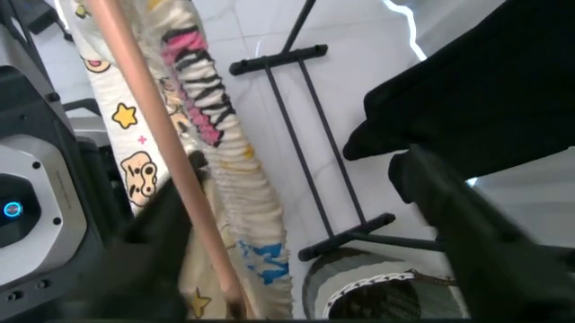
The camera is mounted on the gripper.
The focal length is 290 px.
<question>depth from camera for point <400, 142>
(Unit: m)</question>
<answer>Looks like 0.551 m.</answer>
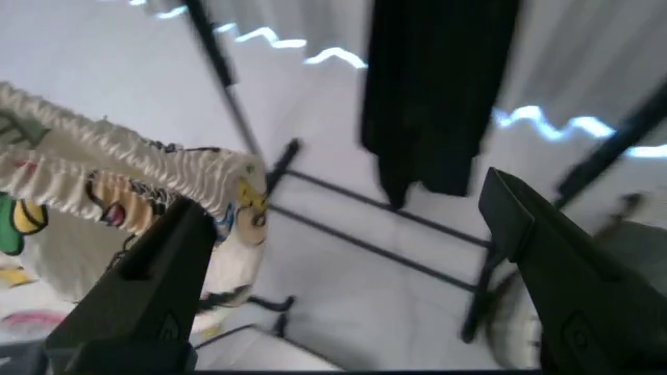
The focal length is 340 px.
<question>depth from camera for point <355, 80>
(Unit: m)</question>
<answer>Looks like 1.353 m.</answer>
